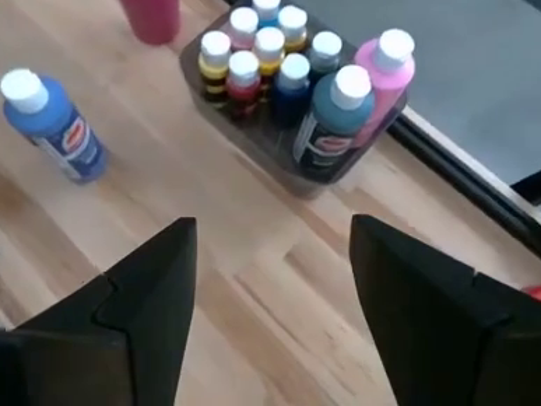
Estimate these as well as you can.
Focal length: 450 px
Q: If the photo were flipped horizontally, which side would the blue bottle @ (41, 112) be on, left or right?
A: Right.
Q: One person says the tall pink bottle @ (383, 56) is left of the blue bottle @ (41, 112) in the camera view; another says right. Which word did the correct person use: right or left?
A: Right.
Q: If you stood beside the camera facing the same way as the lens, which side is the tall pink bottle @ (383, 56) on, left or right?
A: Right.
